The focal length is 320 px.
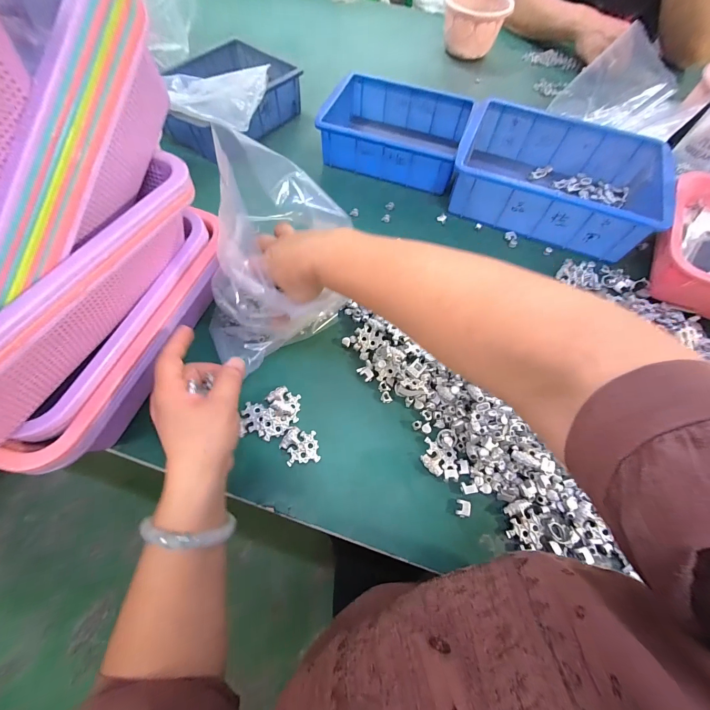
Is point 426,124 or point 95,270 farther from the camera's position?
point 426,124

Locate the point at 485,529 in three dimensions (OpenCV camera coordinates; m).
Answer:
(0.132, 0.177, 0.322)

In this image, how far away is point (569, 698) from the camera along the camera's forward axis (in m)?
0.14

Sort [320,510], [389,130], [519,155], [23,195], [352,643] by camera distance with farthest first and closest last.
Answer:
1. [389,130]
2. [519,155]
3. [320,510]
4. [352,643]
5. [23,195]

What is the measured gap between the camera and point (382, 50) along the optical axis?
0.73m

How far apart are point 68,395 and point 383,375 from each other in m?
0.29

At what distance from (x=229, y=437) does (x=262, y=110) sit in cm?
57.9

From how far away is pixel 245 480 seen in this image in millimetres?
335

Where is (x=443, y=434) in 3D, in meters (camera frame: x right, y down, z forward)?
(0.099, 0.088, 0.355)

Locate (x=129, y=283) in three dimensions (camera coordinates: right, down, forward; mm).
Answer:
(-210, -66, 295)

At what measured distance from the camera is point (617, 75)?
522 mm

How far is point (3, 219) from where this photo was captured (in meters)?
0.18

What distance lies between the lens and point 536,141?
0.54m

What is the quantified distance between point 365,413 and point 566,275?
350mm

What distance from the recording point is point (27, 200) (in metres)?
0.19

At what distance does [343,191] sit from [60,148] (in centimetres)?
40.6

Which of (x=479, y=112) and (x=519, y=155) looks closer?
(x=479, y=112)

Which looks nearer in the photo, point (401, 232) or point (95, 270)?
point (95, 270)

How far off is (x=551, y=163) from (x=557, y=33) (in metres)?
0.43

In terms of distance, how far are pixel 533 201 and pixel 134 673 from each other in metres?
0.63

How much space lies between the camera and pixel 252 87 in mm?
504

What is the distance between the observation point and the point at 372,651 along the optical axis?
0.20 meters

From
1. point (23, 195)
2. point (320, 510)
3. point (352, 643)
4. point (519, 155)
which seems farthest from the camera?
point (519, 155)
